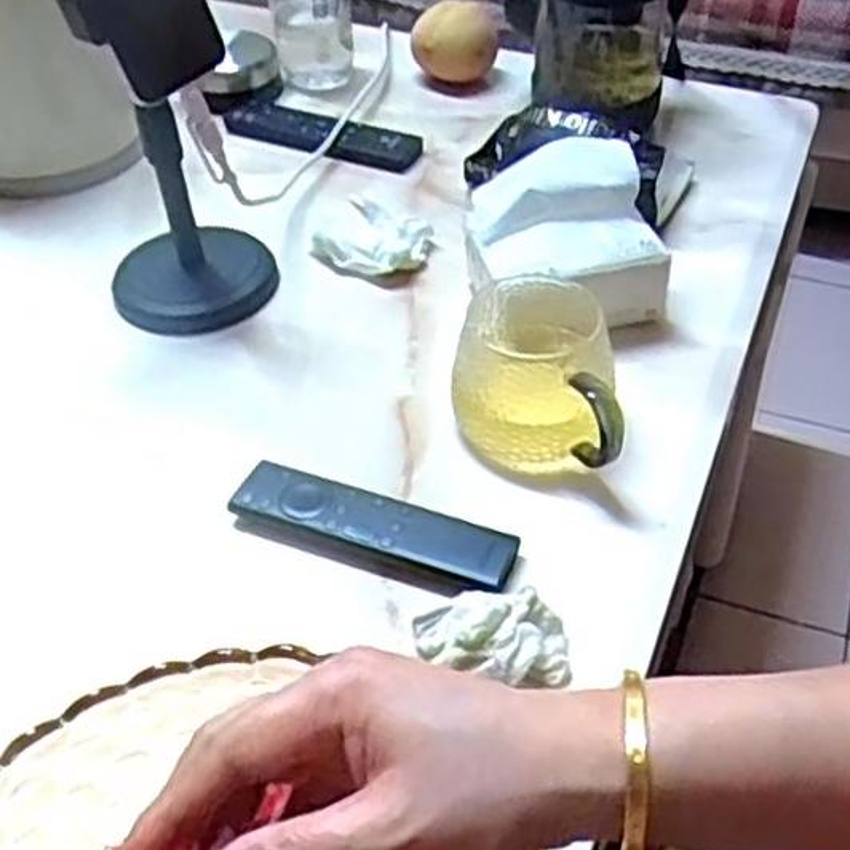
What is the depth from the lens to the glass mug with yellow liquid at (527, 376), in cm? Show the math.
Opposite edges: (537, 275), (537, 476)
Physical span across the view ≈ 11.8 cm
Apparent span = 476 − 275 = 201 px
Focal length ≈ 1040 px
Distance = focal length × physical span / apparent span = 1040 × 11.8 / 201 = 61.1 cm
